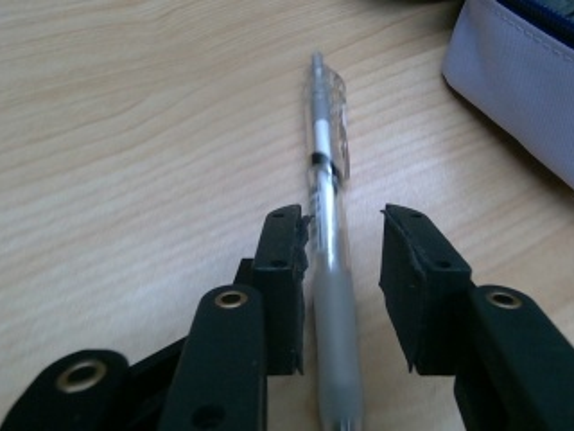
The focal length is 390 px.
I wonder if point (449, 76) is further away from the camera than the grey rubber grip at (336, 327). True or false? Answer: true
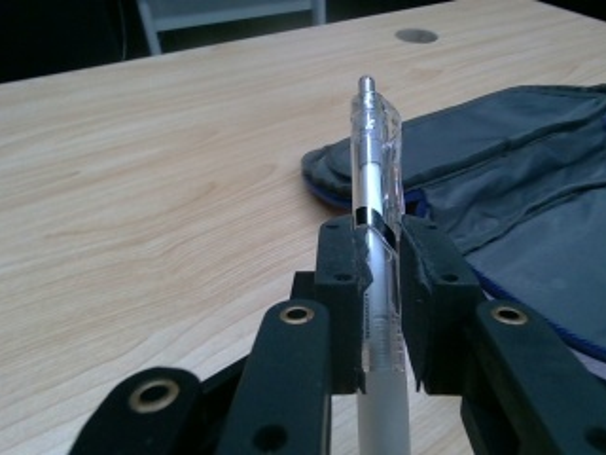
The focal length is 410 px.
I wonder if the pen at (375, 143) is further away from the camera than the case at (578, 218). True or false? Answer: false
